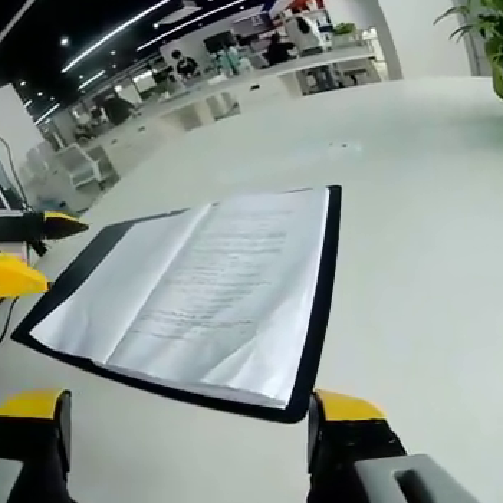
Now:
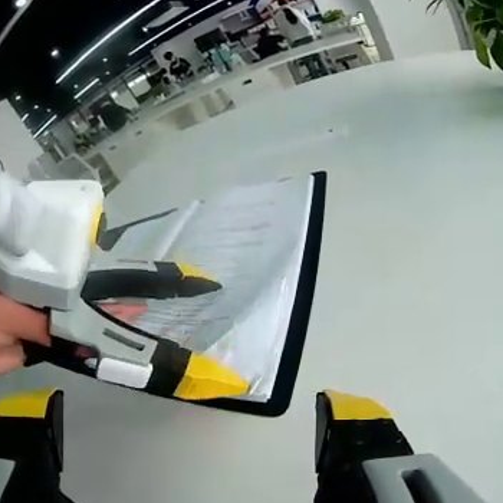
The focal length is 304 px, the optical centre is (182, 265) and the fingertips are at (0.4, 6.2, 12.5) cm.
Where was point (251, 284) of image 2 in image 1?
[269, 290]
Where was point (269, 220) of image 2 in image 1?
[286, 229]
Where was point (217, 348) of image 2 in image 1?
[237, 354]
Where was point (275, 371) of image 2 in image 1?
[293, 378]
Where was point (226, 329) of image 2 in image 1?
[245, 335]
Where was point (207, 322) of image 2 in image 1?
[224, 325]
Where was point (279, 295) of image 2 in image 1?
[300, 304]
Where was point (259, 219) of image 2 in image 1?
[276, 227]
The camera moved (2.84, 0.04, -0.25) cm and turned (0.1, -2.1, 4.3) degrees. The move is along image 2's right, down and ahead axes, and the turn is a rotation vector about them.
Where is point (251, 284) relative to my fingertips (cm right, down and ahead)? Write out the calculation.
Match in image 1: (269, 290)
Lens distortion: small
Corrected for the turn = (269, 290) rotated by (-0.1, 2.1, -4.3) degrees = (283, 284)
Disparity in x = 283 − 251 = 32 px
Pixels from centre = 283 − 182 = 101 px
Depth = (focal length × move right − pixels from centre × move ahead) ÷ disparity = (304 × 2.84 − 101 × (-0.25)) ÷ 32 = (863.36 − (-25.25)) ÷ 32 = 888.61 ÷ 32 = 27.8 cm
Right of the camera ≈ 6.5 cm
Down from the camera ≈ 1.7 cm
Offset = (right, down, depth) − fingertips = (6.5, 1.7, 27.8) − (0.4, 6.2, 12.5) = (6.1, -4.5, 15.3) cm
Between the fingers? no
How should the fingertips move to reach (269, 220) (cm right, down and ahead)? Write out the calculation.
Match in image 1: (286, 229)
Lens distortion: too large to triangulate
Depth ≈ 33.8 cm
Right of the camera ≈ 10.0 cm
Down from the camera ≈ -5.2 cm
Offset = (right, down, depth) − fingertips = (10.0, -5.2, 33.8) − (0.4, 6.2, 12.5) = (9.6, -11.4, 21.3) cm
Between the fingers? no
